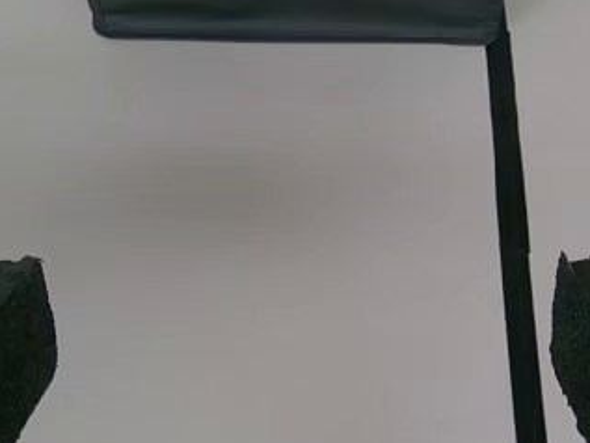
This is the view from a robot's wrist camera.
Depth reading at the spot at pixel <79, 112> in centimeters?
52.5
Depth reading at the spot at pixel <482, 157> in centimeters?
49.1
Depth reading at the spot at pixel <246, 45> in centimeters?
54.2
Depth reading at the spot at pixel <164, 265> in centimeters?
47.2
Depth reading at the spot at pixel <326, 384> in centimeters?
43.3
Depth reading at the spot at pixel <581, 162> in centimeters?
48.4
